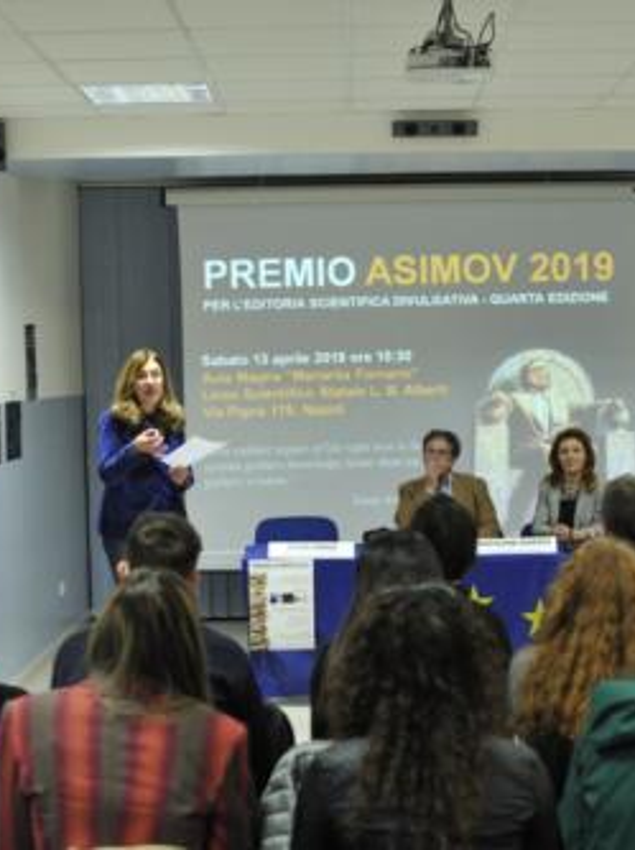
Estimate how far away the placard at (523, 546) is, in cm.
828.3
